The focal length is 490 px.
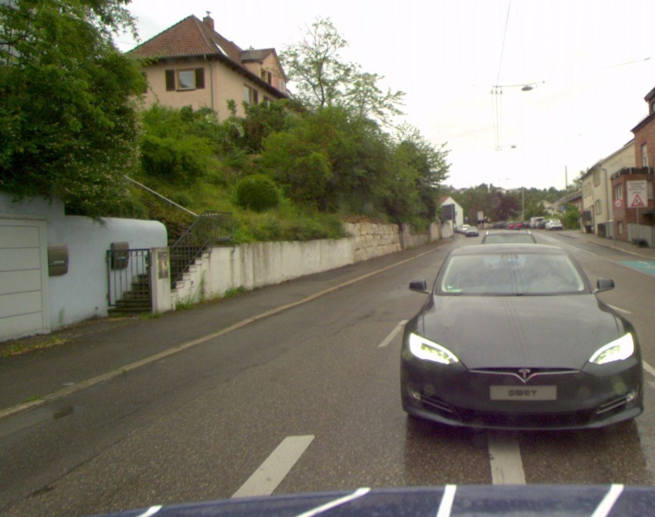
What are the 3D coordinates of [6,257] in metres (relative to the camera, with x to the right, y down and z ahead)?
(-5.25, -0.05, 10.21)

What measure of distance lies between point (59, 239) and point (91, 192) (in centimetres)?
160

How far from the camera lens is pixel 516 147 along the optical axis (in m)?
39.1

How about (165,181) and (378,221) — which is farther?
(378,221)

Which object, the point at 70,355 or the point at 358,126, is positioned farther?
the point at 358,126

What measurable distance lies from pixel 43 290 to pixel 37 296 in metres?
0.15

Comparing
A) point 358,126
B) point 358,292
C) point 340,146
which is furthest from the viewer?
point 358,126

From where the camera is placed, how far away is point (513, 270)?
4946 mm

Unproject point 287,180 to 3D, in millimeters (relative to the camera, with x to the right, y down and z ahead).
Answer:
(-1413, -3373, 22338)

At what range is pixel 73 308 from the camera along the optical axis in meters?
11.6

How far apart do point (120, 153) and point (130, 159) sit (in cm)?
23

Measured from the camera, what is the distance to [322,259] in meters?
21.0

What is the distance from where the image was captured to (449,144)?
50.0m

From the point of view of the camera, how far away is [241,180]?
23.1 meters

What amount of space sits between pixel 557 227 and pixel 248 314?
6229 cm

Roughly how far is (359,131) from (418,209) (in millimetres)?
13695

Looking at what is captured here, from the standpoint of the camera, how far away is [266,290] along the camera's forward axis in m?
16.4

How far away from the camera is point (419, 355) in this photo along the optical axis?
381 centimetres

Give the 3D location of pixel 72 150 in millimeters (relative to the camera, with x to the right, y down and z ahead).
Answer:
(-4086, -1863, 9682)

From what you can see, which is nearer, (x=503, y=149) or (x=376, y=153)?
(x=376, y=153)

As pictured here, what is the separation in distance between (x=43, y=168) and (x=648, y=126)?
33915mm

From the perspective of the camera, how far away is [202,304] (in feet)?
44.3

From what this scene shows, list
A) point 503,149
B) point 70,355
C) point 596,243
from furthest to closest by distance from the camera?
point 503,149 → point 596,243 → point 70,355
